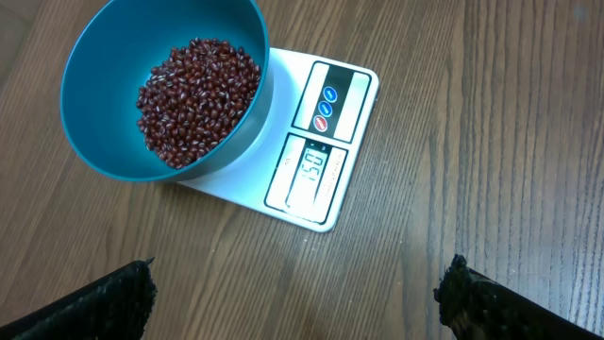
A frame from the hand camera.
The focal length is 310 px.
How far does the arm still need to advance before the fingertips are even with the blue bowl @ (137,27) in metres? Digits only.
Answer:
0.220
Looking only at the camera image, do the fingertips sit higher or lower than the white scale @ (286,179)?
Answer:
Lower.
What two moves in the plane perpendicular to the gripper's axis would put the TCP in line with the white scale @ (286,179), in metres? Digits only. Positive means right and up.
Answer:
(-0.014, -0.052)
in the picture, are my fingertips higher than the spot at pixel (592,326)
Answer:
Yes.
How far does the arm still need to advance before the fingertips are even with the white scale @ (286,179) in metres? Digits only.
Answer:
0.165
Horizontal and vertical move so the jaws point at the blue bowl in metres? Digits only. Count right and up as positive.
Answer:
(-0.144, +0.068)
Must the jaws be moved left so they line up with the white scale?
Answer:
Yes.
